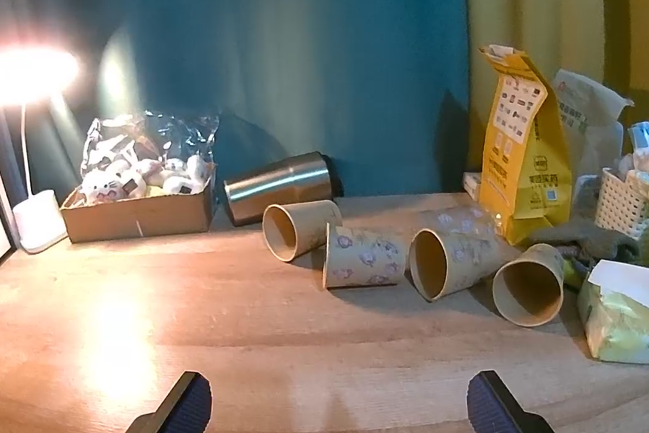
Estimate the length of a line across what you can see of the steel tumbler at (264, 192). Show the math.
Actual span ~ 16.2 cm
Edge pixels: (226, 205), (331, 171)
Span in pixels = sqrt((331 - 226)**2 + (205 - 171)**2) = 110 px
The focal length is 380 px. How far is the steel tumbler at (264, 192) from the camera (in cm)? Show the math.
Depth = focal length * actual span / span in pixels = 380 * 16.2 / 110 = 56.0 cm
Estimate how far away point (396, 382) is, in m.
0.313
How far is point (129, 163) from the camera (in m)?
0.519
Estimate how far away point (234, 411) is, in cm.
29.0
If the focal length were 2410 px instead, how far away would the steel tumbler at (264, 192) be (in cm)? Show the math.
Depth = focal length * actual span / span in pixels = 2410 * 16.2 / 110 = 354.9 cm
